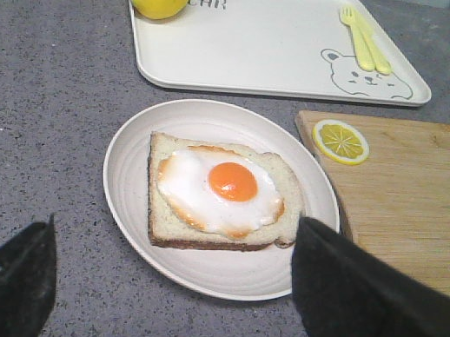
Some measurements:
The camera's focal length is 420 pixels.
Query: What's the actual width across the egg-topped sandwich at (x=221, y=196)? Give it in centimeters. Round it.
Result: The egg-topped sandwich at (x=221, y=196): about 13cm.
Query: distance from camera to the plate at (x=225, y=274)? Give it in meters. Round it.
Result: I'd estimate 0.32m.
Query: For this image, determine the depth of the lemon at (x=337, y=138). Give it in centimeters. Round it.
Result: About 43cm.
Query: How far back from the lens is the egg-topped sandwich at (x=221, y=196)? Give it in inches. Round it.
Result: About 13in.
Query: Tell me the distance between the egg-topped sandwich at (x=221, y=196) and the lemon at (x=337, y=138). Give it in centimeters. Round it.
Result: Around 17cm.
